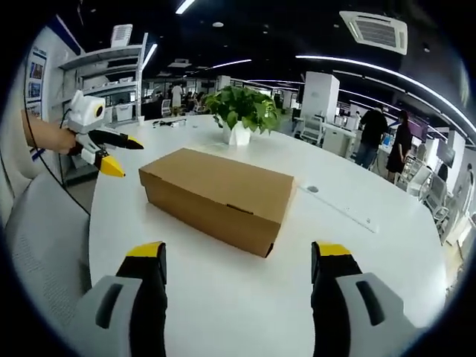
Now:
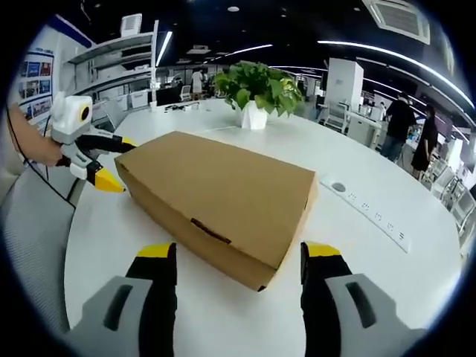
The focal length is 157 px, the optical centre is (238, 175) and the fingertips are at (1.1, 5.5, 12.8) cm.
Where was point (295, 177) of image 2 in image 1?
[278, 180]
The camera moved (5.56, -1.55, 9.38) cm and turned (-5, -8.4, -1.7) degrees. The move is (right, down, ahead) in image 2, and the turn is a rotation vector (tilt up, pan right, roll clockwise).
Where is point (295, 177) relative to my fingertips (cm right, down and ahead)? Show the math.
Match in image 1: (278, 180)
Lens distortion: small
With the camera's turn undone = (278, 180) rotated by (5, 8.4, 1.7) degrees = (304, 168)
Parallax in x = 304 − 295 = 9 px, too small to triangulate
Depth by eye ≈ 18.5 cm
Right of the camera ≈ 7.1 cm
Down from the camera ≈ 0.2 cm
From the fingertips = (right, down, depth) − fingertips = (7.1, 0.2, 18.5) − (1.1, 5.5, 12.8) = (6.0, -5.3, 5.7) cm
Is that point where the fingertips would close? no
